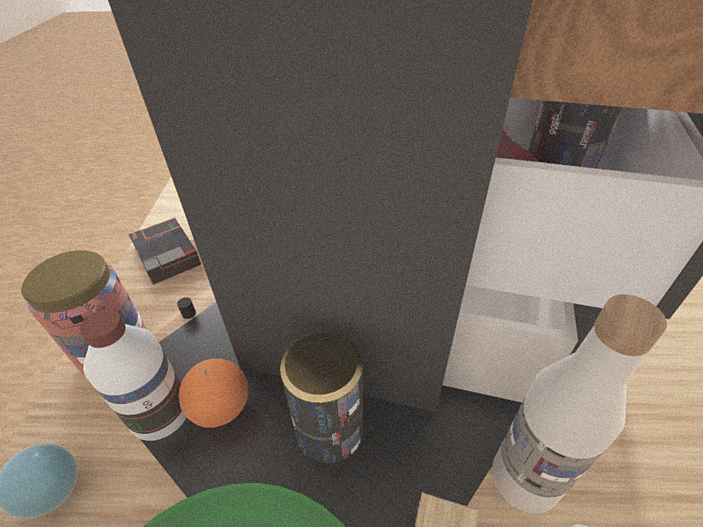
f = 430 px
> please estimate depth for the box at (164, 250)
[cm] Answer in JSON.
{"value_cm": 59.2}
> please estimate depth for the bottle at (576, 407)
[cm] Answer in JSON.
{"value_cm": 27.2}
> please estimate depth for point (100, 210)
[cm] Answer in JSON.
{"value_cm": 185.9}
